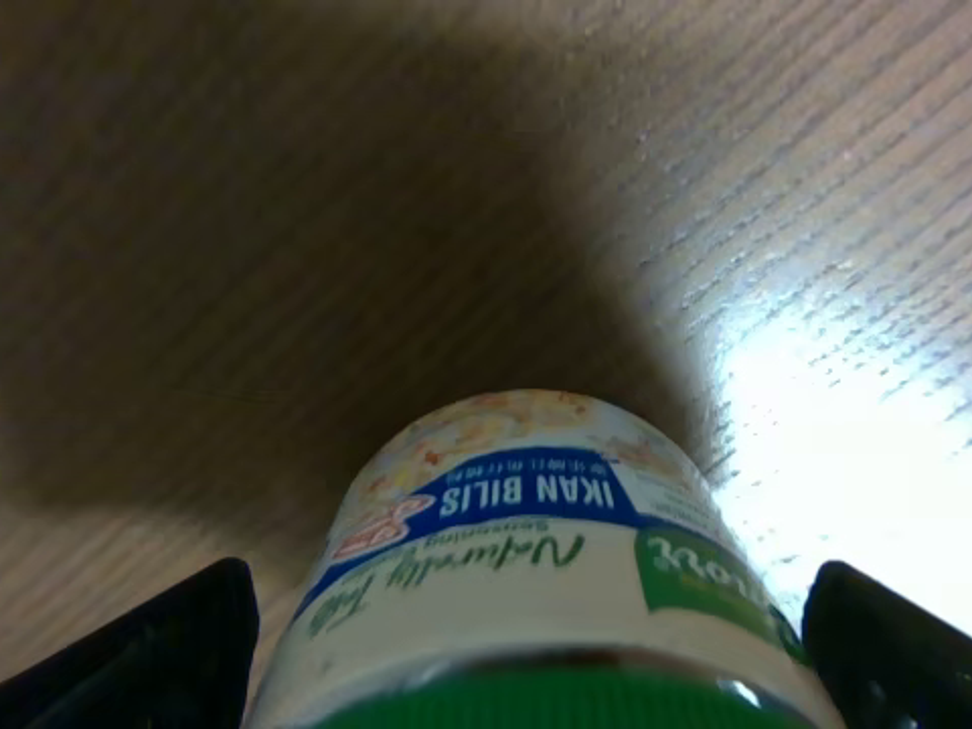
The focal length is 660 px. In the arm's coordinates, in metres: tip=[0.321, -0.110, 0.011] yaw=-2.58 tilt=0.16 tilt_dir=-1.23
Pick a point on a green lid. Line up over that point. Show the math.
Green lid: pixel (568, 697)
Where the gripper would land: (515, 513)
Gap right in the picture ≈ 0.003 m
Gap up in the picture ≈ 0.019 m, ignoring height (the point only appears below the landing spot because of the viewpoint)
Picture right, in the arm's axes = (cos(yaw), sin(yaw)) = (cos(-2.58), sin(-2.58)) = (-0.846, -0.533)
Picture up, in the arm's axes = (-sin(yaw), cos(yaw)) = (0.533, -0.846)
Move = gap right * picture right + gap up * picture up = 0.003 * (-0.846, -0.533) + 0.019 * (0.533, -0.846) = (0.008, -0.018) m
Goal = tip + move = (0.321, -0.110) + (0.008, -0.018) = (0.329, -0.128) m
Length of the move = sqrt(0.008^2 + (-0.018)^2) = 0.01970 m
Already lined up (within 0.02 m)? 0.01970 < 0.02, so yes
